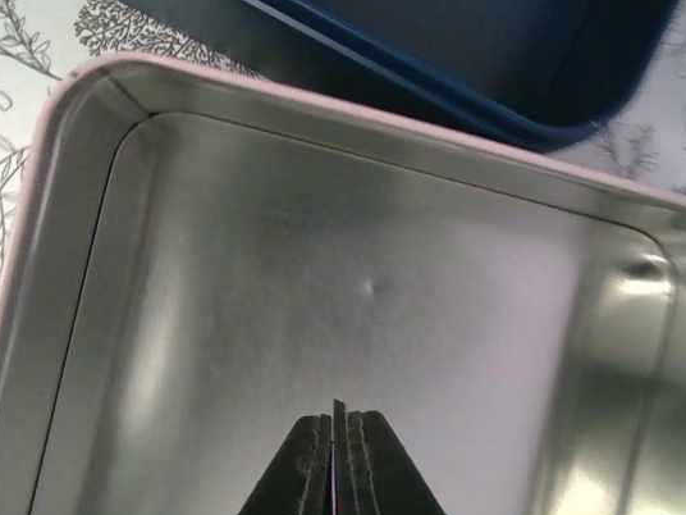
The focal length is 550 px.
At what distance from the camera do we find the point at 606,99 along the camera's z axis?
0.133 meters

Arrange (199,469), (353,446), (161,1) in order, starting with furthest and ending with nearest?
(199,469)
(161,1)
(353,446)

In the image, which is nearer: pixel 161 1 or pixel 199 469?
pixel 161 1

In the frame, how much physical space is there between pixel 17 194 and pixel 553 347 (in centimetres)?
17.3

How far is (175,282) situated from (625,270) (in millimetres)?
141

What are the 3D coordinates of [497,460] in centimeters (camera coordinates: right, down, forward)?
(5.0, 6.6, 18.1)

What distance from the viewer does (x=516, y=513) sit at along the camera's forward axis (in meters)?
0.184

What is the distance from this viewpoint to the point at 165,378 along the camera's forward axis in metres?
0.168

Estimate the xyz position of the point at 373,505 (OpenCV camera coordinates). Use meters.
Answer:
(0.003, 0.029, 0.064)

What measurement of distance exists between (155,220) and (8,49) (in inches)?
2.55

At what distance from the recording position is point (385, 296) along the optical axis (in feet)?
0.565

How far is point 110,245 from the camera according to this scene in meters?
0.153

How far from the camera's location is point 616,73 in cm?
13.5

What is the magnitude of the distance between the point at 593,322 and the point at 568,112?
71 millimetres

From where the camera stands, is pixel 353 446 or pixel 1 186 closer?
pixel 353 446

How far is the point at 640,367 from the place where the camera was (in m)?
0.170

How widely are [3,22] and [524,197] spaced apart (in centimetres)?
16.4

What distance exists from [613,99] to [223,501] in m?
0.158

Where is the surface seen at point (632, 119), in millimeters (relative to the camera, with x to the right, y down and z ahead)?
(96, -46, 182)

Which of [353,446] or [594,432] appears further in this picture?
[594,432]

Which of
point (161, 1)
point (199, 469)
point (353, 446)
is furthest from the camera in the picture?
point (199, 469)

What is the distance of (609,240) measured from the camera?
0.176 meters

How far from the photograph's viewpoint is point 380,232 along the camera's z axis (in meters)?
0.171
